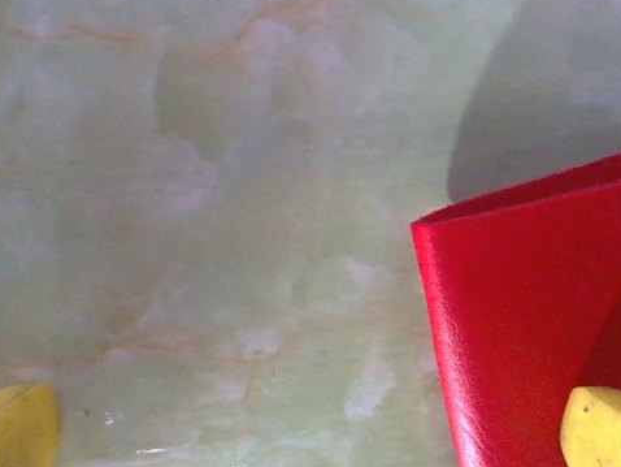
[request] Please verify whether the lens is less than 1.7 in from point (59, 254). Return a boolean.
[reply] false
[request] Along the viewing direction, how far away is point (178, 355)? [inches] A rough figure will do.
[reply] 4
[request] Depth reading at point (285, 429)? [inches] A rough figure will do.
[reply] 4
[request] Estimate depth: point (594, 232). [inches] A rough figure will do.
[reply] 3
